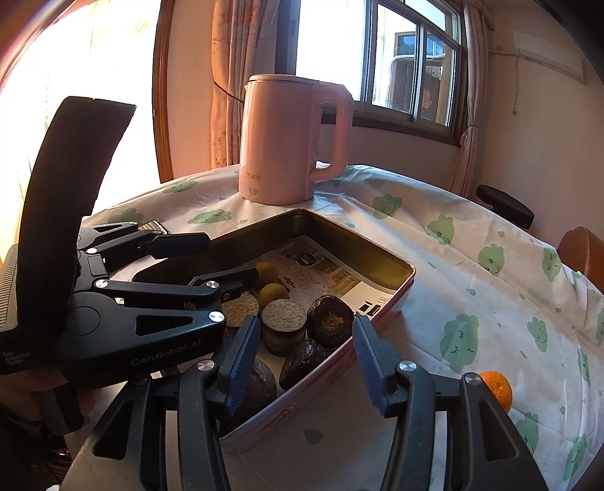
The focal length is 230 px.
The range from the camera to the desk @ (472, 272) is 9.8 inches.
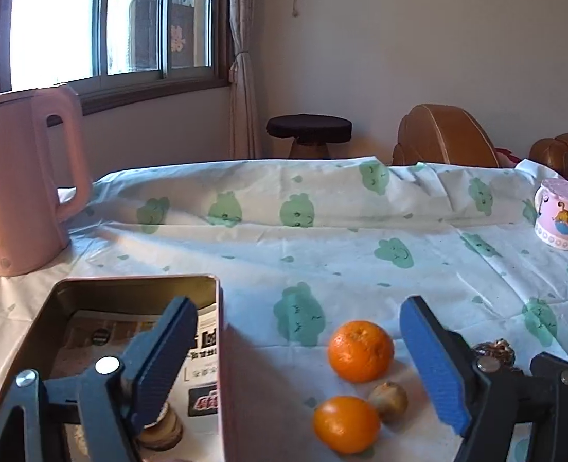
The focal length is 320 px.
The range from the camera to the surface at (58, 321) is 8.2 inches.
